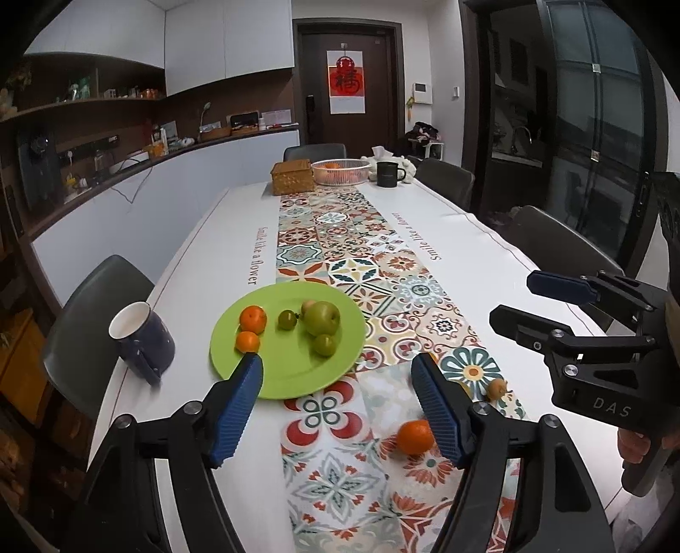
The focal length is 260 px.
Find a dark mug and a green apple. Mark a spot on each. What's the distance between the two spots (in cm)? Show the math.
Dark mug: pixel (140, 333), depth ≈ 26.7 cm
Green apple: pixel (322, 317), depth ≈ 33.1 cm
Gap in the image plane ≈ 23.8 cm
Depth gap = 33.1 - 26.7 = 6.4 cm
Distance = √(gap in the image plane² + depth gap²) = √(23.8² + 6.4²) = 24.6 cm
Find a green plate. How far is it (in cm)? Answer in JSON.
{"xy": [293, 371], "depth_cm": 31.2}
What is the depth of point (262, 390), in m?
0.28
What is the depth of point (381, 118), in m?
2.10
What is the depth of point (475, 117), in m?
1.44
